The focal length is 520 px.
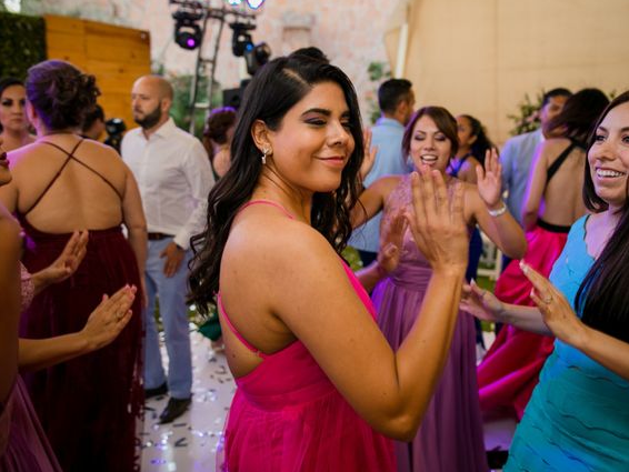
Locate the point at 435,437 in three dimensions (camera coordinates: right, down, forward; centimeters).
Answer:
(51, 85, 219)

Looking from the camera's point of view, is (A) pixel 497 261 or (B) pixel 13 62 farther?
(B) pixel 13 62

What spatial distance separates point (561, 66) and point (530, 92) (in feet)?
1.51

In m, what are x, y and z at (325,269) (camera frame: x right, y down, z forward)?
(0.02, 0.06, 0.97)

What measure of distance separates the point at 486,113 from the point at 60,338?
6.83 m

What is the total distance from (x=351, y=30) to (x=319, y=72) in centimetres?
1111

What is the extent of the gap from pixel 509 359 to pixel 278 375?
242cm

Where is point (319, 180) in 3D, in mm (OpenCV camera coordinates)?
(12, -134, 1250)

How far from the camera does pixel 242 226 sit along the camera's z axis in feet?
3.70

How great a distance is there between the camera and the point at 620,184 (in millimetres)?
1409

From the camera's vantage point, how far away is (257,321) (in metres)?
1.07

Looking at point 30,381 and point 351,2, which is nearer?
point 30,381

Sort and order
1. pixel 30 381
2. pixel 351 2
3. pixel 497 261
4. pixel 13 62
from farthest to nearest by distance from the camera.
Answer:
pixel 351 2 → pixel 13 62 → pixel 497 261 → pixel 30 381

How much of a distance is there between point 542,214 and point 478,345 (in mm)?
1479

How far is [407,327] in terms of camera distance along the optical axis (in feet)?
7.53

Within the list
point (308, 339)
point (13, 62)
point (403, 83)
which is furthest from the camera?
point (13, 62)

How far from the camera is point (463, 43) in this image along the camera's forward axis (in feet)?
23.0

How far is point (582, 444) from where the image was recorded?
1328mm

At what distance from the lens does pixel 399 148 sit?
13.4ft

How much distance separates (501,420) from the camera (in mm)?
3099

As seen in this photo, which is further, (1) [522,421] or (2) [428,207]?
(1) [522,421]

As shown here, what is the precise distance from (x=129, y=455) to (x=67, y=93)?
1.68 meters

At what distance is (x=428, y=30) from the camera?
23.0ft
